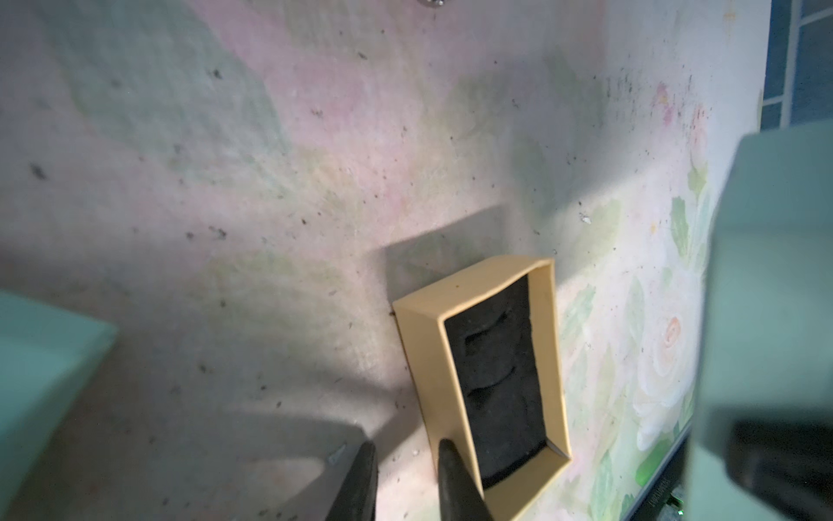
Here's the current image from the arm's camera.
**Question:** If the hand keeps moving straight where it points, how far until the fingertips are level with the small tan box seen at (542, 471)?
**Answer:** 0.6 centimeters

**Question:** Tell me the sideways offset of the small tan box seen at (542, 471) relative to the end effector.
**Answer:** right: 5.2 centimeters

